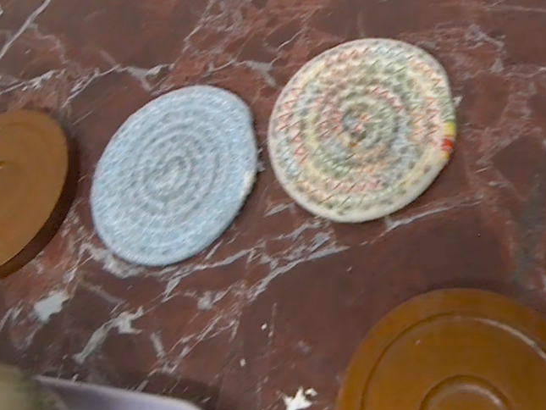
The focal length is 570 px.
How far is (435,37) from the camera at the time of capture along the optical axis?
32.2 cm

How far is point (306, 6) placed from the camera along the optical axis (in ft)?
1.20

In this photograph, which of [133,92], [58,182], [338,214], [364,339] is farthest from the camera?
[133,92]

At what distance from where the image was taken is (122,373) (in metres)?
0.31

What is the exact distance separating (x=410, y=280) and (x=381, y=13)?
0.525 ft

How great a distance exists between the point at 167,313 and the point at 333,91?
0.14 meters

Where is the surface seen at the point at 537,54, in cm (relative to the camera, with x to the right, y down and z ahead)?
(14.5, -7.7, 29.5)

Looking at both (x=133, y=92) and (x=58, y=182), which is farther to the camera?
(x=133, y=92)

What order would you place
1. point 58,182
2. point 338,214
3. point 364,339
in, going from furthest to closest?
point 58,182
point 338,214
point 364,339

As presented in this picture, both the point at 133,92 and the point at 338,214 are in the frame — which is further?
the point at 133,92

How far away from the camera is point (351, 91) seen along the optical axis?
32.0cm

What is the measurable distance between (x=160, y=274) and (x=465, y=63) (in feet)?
0.66

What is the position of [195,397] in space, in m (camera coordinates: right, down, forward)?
(-0.036, 0.086, 0.291)

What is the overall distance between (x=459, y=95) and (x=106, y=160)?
0.704 ft

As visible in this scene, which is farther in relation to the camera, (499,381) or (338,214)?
(338,214)

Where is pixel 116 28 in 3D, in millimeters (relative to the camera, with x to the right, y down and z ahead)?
(-112, -122, 418)

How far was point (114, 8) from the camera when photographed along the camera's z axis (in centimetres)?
42.7

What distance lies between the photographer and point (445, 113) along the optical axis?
295mm

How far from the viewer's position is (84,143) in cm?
38.4

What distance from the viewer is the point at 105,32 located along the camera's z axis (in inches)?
16.52

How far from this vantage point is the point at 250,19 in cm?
37.7

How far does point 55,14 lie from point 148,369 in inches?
10.95

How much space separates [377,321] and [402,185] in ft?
0.21
